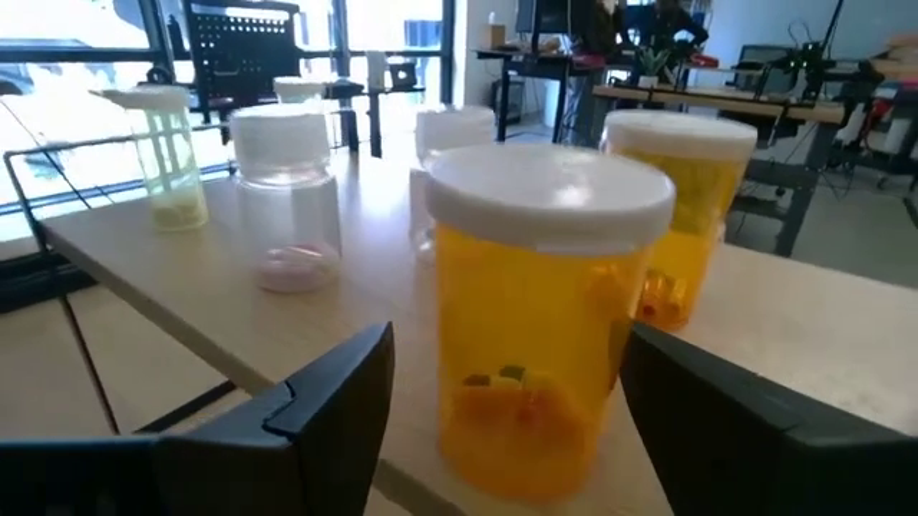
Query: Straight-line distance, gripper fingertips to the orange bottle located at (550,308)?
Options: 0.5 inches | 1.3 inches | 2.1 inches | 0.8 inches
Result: 1.3 inches
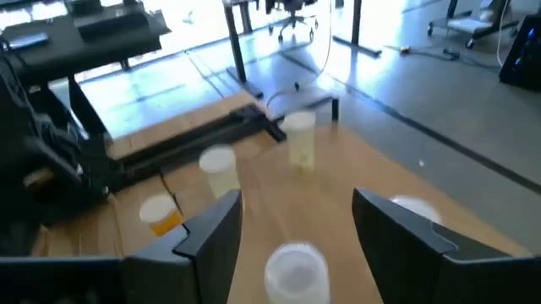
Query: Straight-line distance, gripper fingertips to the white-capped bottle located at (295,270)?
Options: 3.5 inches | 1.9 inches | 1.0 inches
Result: 1.9 inches
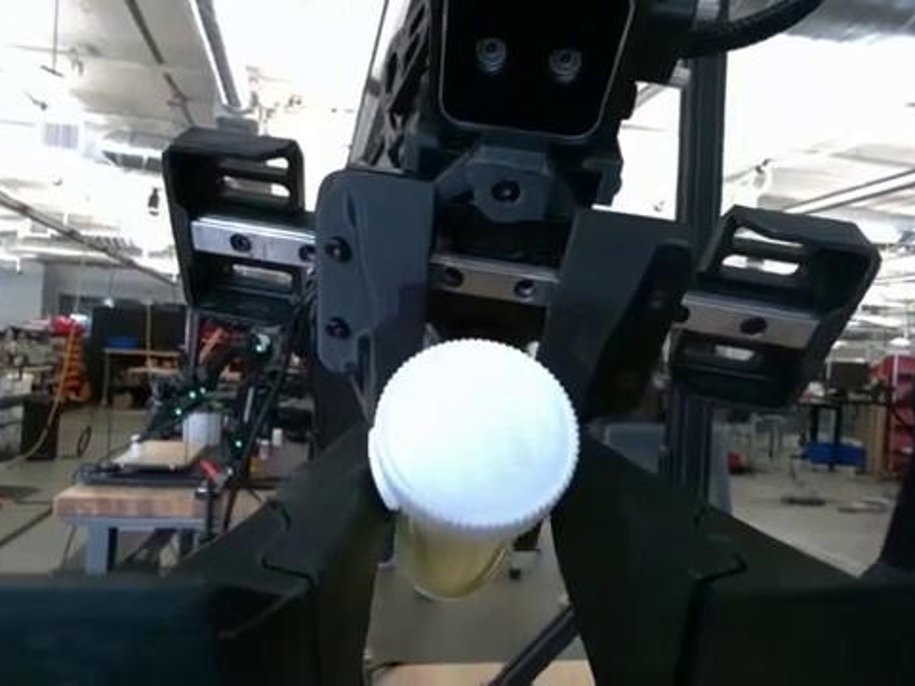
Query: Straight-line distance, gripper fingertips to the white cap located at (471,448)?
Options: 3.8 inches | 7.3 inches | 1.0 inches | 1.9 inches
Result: 1.0 inches
